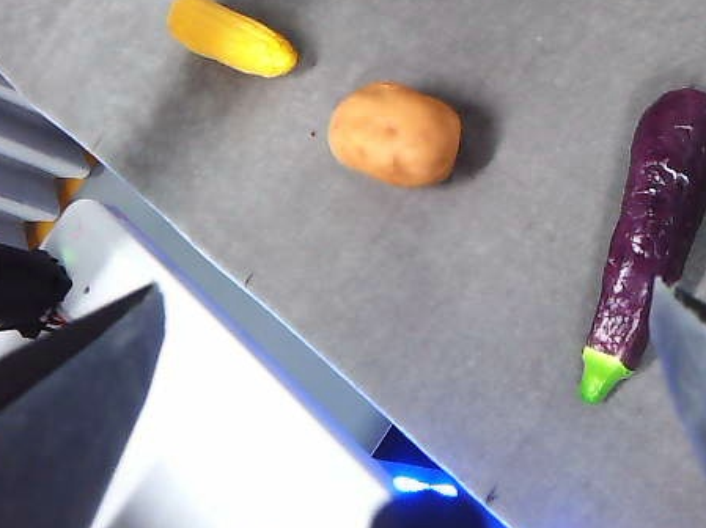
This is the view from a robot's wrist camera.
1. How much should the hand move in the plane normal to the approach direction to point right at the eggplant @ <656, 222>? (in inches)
4.7 in right, 3.2 in down.
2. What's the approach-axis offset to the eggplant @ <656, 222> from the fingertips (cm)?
20.1 cm.
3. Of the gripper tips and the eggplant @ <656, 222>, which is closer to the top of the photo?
The eggplant @ <656, 222>.
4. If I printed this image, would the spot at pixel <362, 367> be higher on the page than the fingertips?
No.
